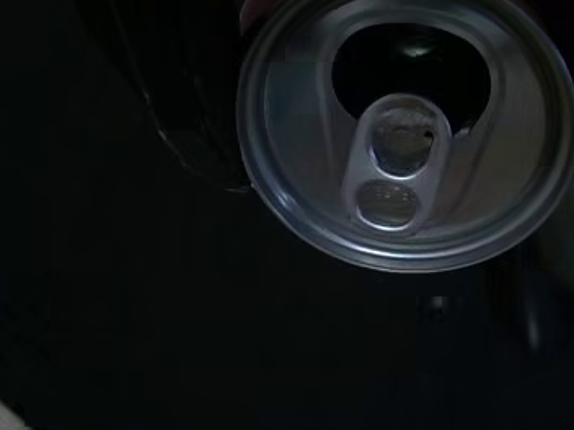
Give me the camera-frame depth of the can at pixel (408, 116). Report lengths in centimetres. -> approximately 8.0 centimetres
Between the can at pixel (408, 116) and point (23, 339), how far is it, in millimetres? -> approximately 689 millimetres
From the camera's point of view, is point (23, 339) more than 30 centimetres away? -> yes
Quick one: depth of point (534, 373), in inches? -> approximately 23.5 inches
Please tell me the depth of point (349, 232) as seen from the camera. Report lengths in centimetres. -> approximately 9.8 centimetres
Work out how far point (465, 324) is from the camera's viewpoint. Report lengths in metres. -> approximately 0.615 metres
